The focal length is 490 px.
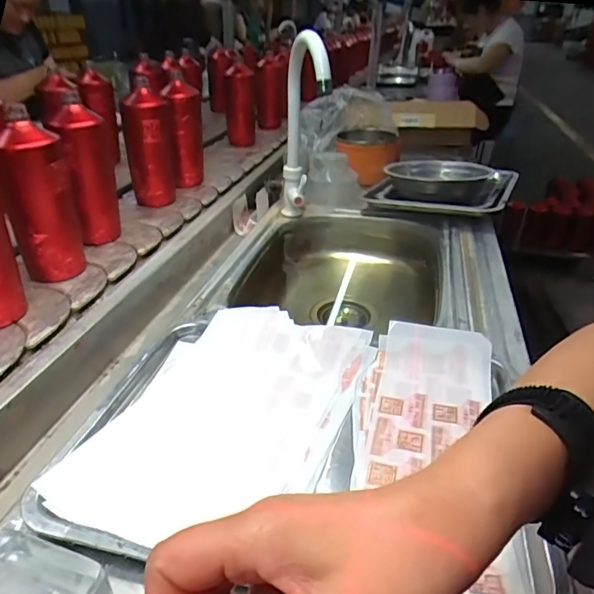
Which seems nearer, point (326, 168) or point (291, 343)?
point (291, 343)

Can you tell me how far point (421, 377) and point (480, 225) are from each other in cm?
45.8

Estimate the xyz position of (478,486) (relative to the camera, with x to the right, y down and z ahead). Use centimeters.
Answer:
(7.3, 7.6, 19.6)

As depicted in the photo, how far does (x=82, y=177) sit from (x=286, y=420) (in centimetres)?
48.3

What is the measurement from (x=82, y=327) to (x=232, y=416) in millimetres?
198

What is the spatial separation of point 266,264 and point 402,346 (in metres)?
0.475

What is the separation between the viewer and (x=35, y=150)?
573 millimetres

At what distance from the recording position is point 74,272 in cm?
65.9

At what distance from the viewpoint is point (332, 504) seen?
0.190 m

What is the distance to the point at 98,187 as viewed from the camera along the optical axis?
73.2 cm

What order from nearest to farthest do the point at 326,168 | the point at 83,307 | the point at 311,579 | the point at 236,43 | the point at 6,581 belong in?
1. the point at 311,579
2. the point at 6,581
3. the point at 83,307
4. the point at 326,168
5. the point at 236,43

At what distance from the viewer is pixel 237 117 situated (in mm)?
1316

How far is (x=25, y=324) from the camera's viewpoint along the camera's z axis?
0.565 metres

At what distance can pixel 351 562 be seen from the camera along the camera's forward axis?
0.167m

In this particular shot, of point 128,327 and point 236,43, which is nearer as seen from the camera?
point 128,327

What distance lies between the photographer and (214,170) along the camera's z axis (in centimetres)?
118.0

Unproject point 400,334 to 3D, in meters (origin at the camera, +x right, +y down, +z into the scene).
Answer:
(0.112, 0.041, 0.526)

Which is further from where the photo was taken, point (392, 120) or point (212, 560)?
point (392, 120)

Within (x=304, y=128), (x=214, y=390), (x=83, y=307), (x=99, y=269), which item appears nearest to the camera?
(x=214, y=390)

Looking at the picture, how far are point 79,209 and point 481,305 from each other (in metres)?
0.579

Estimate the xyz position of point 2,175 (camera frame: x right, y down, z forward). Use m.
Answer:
(-0.357, -0.148, 0.590)

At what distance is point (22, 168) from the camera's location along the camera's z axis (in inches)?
23.06

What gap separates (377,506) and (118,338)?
0.478 metres
